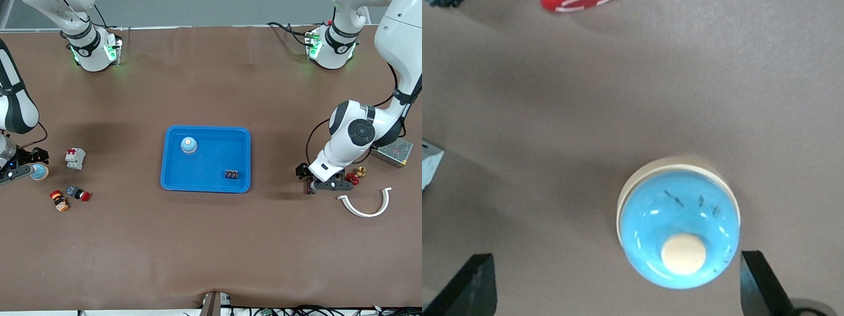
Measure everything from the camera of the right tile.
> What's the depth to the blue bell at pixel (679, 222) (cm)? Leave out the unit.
18.6
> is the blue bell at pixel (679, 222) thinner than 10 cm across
Yes.
